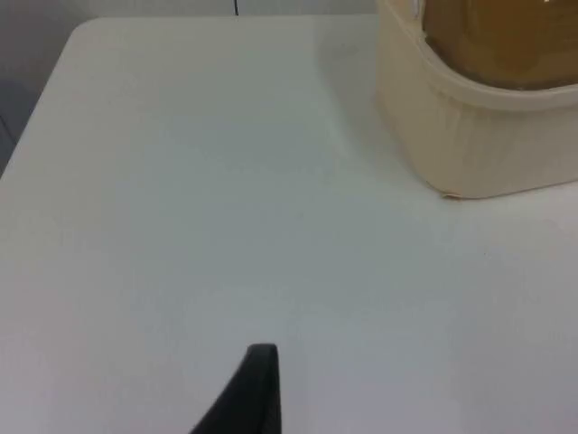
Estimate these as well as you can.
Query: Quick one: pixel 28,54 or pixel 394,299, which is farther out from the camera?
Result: pixel 28,54
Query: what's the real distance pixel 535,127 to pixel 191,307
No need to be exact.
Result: 32 cm
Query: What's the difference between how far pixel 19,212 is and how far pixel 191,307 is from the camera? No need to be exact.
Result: 7 cm
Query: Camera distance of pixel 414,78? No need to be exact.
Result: 49 cm
